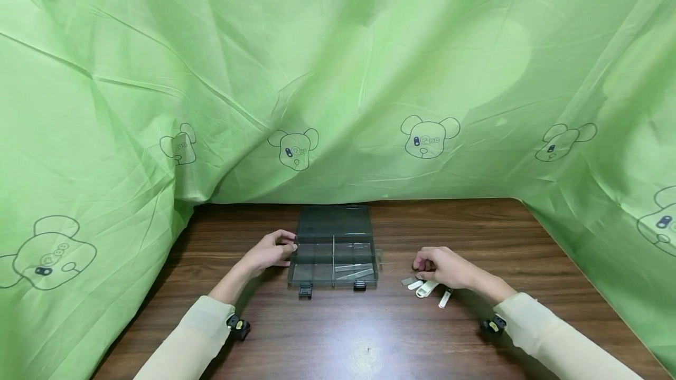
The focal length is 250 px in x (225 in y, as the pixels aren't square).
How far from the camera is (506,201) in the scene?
757 millimetres

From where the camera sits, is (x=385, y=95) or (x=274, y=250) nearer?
(x=385, y=95)

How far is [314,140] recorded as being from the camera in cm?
53.0

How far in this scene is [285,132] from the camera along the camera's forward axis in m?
0.534

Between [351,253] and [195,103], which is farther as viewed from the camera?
[351,253]

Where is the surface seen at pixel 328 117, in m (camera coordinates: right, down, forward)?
(-0.024, -0.162, 0.496)

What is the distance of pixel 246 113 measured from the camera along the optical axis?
18.52 inches

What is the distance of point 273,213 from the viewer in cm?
77.1

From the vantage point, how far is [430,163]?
1.954 ft

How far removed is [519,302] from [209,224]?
728 mm

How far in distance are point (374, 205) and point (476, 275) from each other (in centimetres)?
36.0

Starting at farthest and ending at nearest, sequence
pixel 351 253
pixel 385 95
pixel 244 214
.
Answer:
pixel 244 214
pixel 351 253
pixel 385 95

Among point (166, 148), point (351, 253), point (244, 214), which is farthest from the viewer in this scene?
point (244, 214)

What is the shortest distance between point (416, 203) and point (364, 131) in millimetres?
348

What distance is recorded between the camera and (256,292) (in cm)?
54.4

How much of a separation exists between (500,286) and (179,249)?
2.376ft

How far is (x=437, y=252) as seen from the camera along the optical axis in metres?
0.508

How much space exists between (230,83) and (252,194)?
0.330 m

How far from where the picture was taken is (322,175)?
2.025ft

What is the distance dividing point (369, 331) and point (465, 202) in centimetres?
49.8

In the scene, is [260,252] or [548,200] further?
[548,200]

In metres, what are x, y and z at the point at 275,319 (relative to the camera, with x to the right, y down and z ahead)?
(-0.132, 0.296, 0.502)

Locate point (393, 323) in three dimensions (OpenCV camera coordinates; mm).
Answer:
(106, 294, 486)
